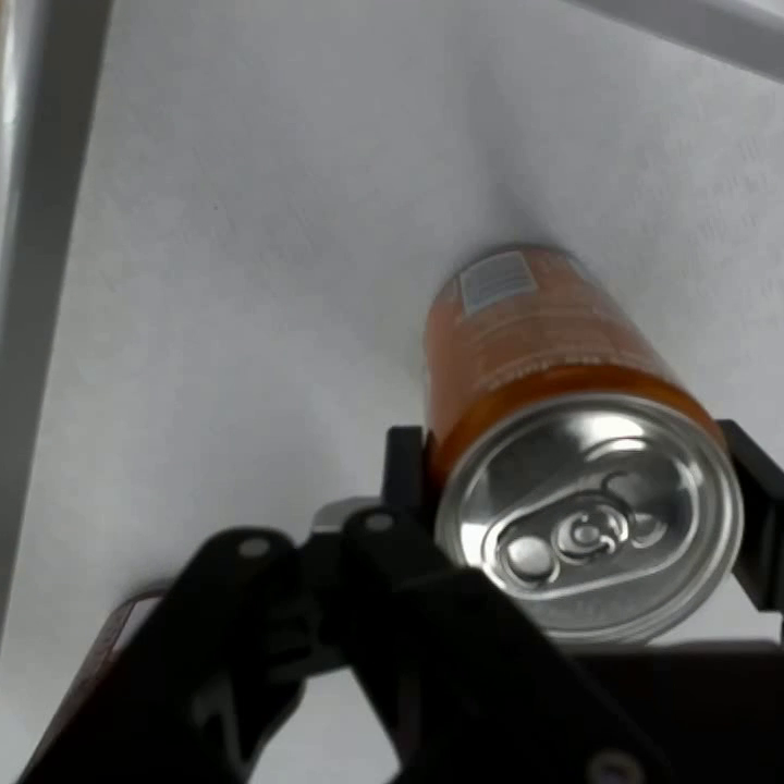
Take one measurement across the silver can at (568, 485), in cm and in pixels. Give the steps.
Actual size: about 5.0 cm
Opposite edges: (493, 427), (708, 595)
Size in the image = sqrt((708 - 493)^2 + (595 - 427)^2) = 273 px
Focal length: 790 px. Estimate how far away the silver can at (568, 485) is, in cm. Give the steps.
Depth = focal length * actual size / size in the image = 790 * 5.0 / 273 = 14.5 cm
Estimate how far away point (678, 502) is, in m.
0.14
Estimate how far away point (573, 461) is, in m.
0.14
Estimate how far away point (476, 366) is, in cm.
16.0
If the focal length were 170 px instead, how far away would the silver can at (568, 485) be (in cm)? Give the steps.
Depth = focal length * actual size / size in the image = 170 * 5.0 / 273 = 3.1 cm
